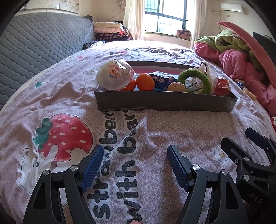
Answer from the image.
Query: The pale pink sheet at <155, 130> is it farther from camera than the point at <180, 70>?
[A] No
[B] Yes
Result: [A]
Query: Depth of the point at <226, 141> from the viewer?
[A] 1 inch
[B] 2 inches
[C] 4 inches
Result: [C]
Query: how far is the point at <153, 114> from the point at <226, 141> in real life
[A] 35 inches
[B] 18 inches
[C] 5 inches
[D] 9 inches
Result: [C]
Query: which is deeper the point at <182, 90> or the point at <181, 202>
[A] the point at <181, 202>
[B] the point at <182, 90>
Result: [B]
Query: Depth-wise, the point at <225, 145> or the point at <161, 36>: which comes first?
[A] the point at <161, 36>
[B] the point at <225, 145>
Result: [B]
